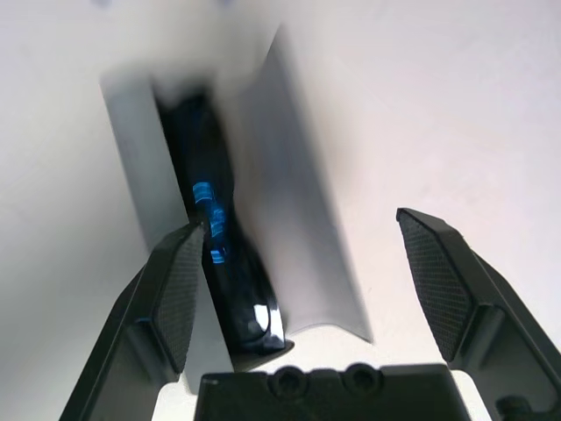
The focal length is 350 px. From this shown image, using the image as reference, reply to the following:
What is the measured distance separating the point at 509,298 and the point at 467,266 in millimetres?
12

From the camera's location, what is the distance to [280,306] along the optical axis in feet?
0.650

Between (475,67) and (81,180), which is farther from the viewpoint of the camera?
(475,67)

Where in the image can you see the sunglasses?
[224, 273]

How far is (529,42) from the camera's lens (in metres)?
0.314

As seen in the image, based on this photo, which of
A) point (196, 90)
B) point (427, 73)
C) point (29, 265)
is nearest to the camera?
point (29, 265)

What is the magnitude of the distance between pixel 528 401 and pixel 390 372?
0.029m

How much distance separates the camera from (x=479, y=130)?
0.908 ft

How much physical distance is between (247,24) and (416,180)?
0.156 m

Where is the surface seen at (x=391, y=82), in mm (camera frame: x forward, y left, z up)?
(250, -84, 93)

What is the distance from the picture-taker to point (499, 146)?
283 mm

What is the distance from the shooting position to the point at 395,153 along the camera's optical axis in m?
0.243

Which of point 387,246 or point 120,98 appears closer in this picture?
point 120,98

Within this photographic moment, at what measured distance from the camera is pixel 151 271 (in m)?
0.093

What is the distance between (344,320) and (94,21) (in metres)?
0.222

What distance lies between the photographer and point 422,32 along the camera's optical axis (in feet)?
0.877

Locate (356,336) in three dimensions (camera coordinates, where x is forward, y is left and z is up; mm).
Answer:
(215, -50, -79)

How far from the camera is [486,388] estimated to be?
0.269 feet
